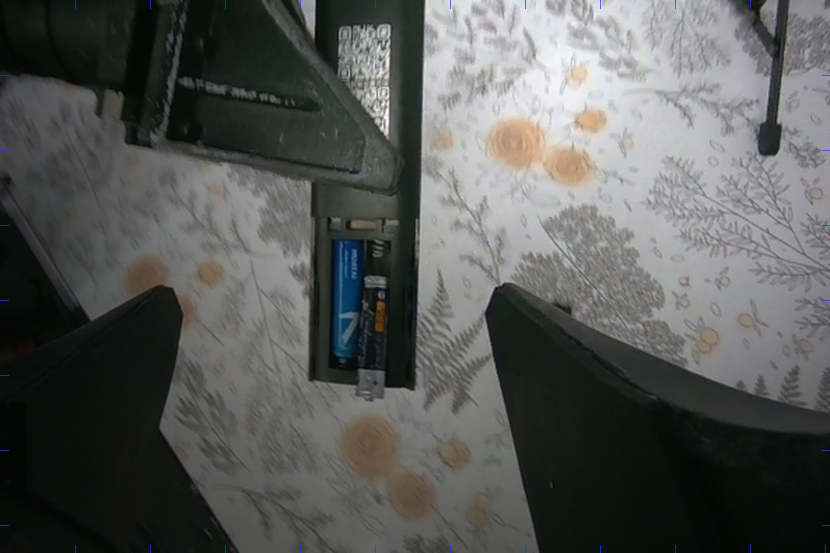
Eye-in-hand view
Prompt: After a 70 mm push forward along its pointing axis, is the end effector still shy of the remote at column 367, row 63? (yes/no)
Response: Yes

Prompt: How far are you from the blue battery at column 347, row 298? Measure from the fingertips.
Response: It measures 67 mm.

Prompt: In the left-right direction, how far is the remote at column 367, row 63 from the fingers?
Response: Roughly 12 mm right for the remote at column 367, row 63.

